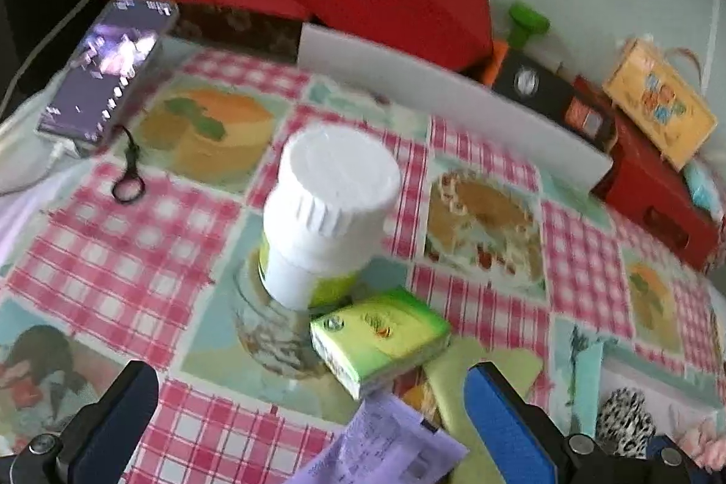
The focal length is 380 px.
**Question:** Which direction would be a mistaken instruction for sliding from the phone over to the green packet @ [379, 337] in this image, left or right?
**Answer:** left

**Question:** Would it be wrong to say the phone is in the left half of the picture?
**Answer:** no

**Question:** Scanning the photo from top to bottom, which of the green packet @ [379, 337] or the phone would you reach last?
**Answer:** the green packet

